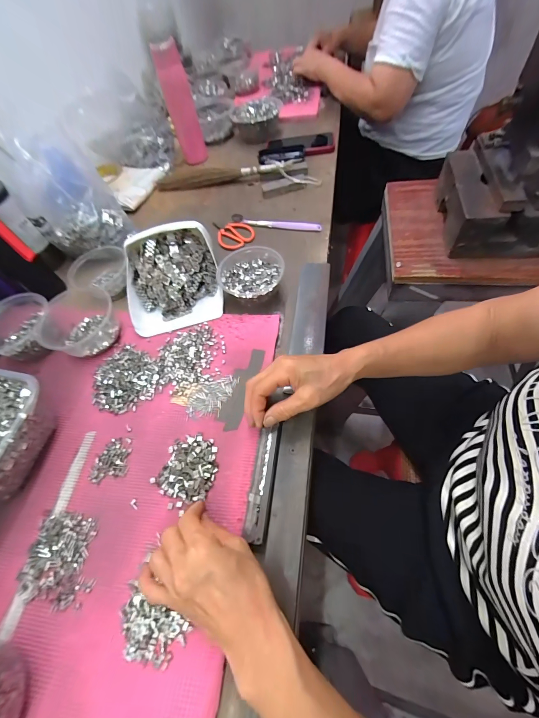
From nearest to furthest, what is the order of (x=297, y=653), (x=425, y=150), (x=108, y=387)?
1. (x=297, y=653)
2. (x=108, y=387)
3. (x=425, y=150)

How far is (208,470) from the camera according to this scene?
1.111ft

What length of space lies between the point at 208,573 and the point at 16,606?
23.8 cm

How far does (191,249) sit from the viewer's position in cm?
47.8

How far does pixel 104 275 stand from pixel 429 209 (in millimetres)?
650

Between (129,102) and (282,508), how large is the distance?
3.023 ft

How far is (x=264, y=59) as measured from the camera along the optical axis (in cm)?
102.7

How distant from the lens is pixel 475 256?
501 millimetres

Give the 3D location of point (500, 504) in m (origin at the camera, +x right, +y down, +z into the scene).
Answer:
(0.197, 0.125, 0.250)

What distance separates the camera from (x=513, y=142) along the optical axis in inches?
16.38

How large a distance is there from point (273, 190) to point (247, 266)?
0.845 feet

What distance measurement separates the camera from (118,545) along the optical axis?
1.045 feet

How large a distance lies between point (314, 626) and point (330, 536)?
59.0 centimetres

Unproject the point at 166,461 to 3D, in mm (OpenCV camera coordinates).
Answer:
(-126, 126, 356)

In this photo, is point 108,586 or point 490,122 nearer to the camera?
point 108,586

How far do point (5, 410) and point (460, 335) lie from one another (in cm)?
54.1

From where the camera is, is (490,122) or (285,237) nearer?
(285,237)

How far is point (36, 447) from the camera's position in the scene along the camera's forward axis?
1.190ft

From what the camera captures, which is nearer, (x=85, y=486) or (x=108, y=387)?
(x=85, y=486)

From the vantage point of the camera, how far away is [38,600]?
0.978ft

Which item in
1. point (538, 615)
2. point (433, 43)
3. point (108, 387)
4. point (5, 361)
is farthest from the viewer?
point (433, 43)

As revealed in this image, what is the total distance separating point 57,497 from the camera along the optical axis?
351 mm

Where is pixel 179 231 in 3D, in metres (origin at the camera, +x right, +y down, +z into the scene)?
(-0.148, -0.208, 0.477)
